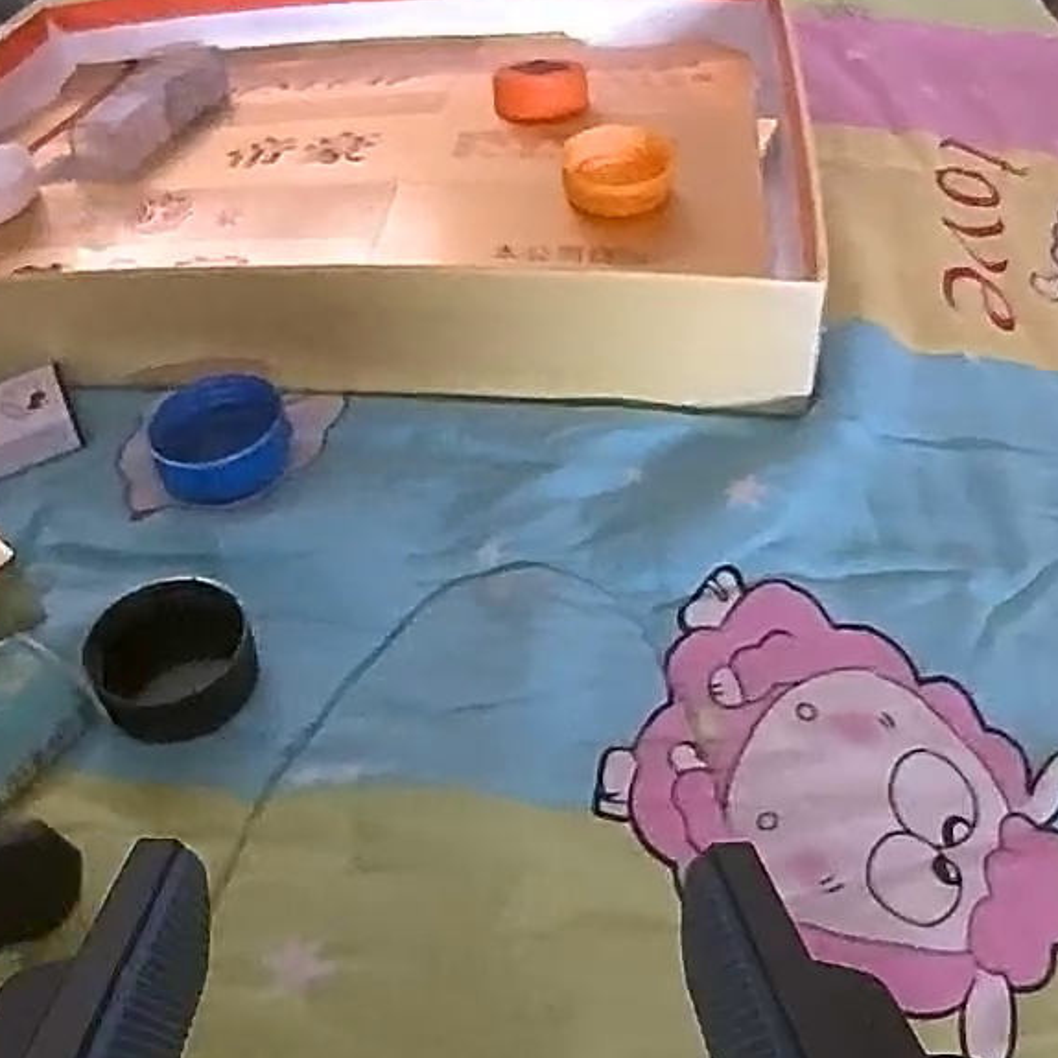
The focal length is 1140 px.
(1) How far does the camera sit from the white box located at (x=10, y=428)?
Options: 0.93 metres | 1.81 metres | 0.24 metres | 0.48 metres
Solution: 0.24 metres
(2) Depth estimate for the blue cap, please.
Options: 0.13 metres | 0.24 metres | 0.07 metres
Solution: 0.24 metres
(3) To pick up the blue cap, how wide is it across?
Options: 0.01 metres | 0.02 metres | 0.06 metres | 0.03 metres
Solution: 0.03 metres
